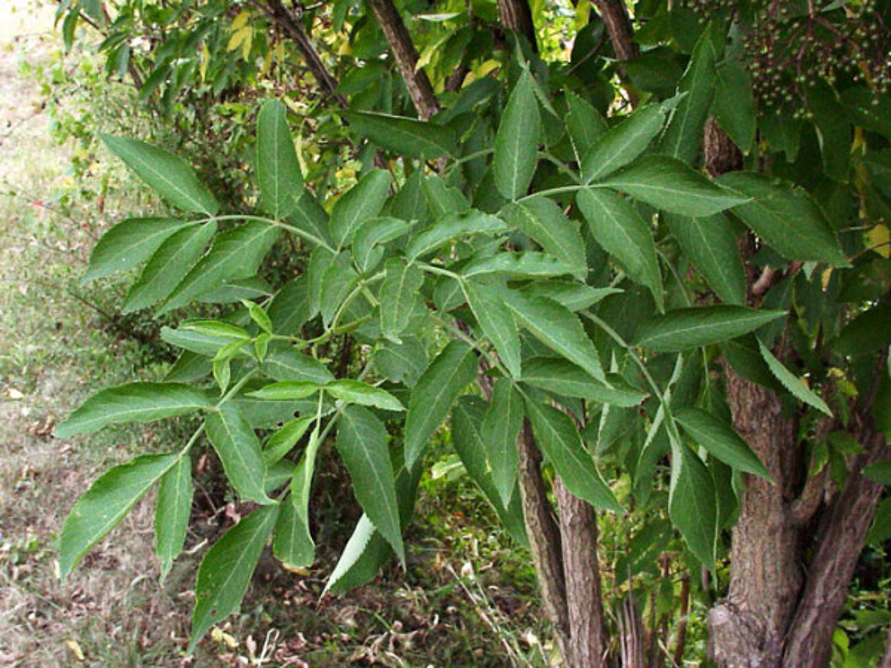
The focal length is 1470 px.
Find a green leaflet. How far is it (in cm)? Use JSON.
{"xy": [132, 405], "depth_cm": 92.1}
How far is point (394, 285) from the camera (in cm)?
89.2
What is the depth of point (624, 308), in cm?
114.6
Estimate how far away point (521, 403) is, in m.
0.974
